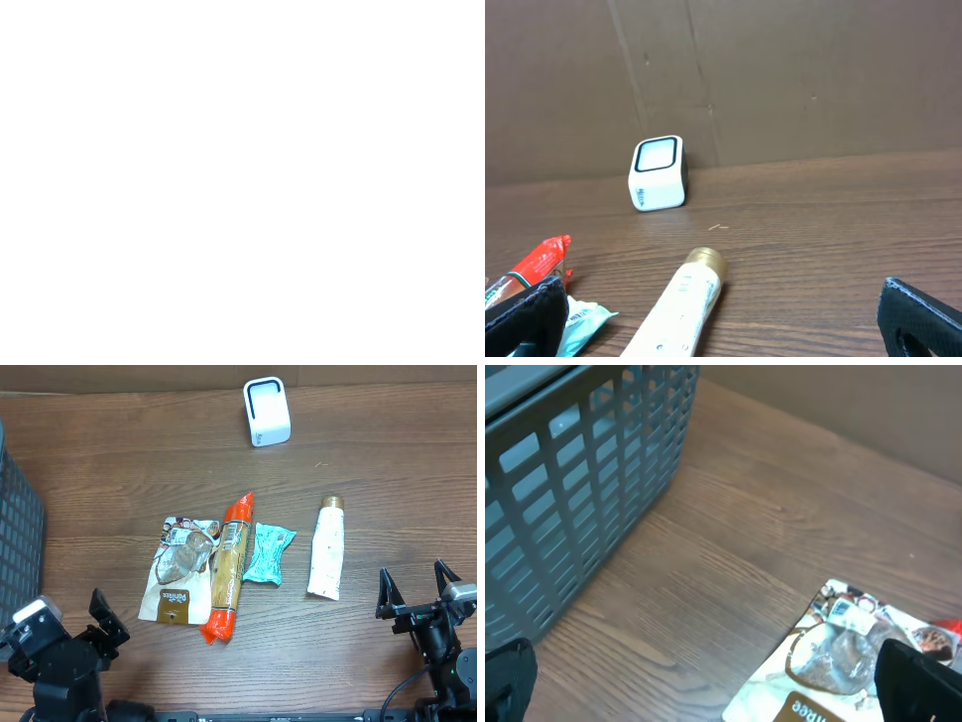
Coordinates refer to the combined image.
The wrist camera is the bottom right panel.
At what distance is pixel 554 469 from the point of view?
0.195 m

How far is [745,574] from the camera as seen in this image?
423 millimetres

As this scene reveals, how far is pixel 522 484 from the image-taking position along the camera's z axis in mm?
179

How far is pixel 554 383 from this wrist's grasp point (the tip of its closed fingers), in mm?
152

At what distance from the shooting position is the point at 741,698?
330mm

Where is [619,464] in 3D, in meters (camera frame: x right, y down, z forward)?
(-0.090, -0.068, 0.273)

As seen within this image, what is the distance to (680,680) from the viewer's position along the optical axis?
33.5 centimetres

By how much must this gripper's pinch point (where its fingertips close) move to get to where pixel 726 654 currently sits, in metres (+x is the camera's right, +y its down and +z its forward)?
(0.010, 0.089, 0.263)

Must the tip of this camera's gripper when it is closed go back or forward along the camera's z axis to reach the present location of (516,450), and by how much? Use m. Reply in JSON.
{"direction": "forward", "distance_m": 0.062}

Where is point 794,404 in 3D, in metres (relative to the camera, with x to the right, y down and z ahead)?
(0.145, -0.288, 0.675)

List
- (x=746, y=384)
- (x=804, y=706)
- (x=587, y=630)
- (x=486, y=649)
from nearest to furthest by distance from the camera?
(x=486, y=649) < (x=804, y=706) < (x=587, y=630) < (x=746, y=384)

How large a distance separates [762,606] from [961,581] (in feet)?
0.984

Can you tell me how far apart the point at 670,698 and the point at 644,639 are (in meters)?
0.068

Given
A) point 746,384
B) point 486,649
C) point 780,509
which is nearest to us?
point 486,649

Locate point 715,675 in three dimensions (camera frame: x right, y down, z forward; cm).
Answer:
(-0.9, 14.1, 34.3)

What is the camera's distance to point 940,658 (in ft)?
1.136

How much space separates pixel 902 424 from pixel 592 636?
2.037 feet

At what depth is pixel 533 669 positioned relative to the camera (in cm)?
9.0

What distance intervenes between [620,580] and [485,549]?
0.699ft

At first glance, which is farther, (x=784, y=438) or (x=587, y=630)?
(x=784, y=438)

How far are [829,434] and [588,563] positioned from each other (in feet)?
1.729

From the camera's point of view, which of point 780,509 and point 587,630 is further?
point 780,509

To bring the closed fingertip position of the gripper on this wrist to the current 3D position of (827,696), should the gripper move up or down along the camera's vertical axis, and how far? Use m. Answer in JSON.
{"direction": "down", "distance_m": 0.113}

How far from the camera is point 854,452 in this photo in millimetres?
623

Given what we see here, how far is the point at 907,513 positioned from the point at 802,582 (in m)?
0.250

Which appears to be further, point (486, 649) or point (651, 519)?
point (651, 519)

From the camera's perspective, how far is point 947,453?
59.9 centimetres
